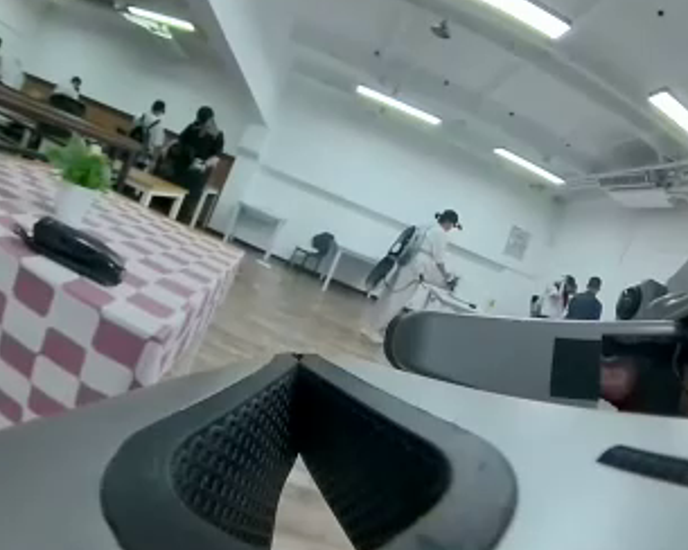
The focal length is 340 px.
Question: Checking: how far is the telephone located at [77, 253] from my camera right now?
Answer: ~0.51 metres

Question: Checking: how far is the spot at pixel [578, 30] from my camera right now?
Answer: ~2.44 metres

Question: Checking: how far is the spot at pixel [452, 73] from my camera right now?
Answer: ~3.88 metres

